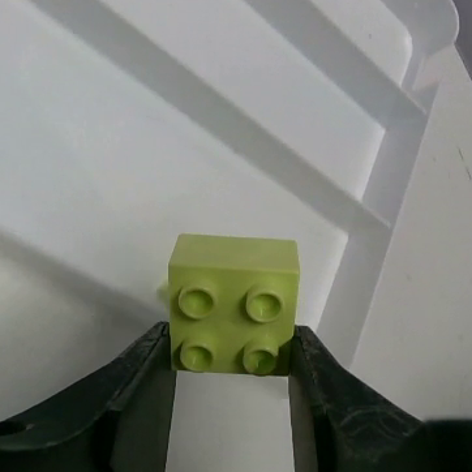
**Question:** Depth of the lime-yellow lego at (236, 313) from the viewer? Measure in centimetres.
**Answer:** 12.8 centimetres

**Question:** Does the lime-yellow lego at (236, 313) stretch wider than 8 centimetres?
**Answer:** no

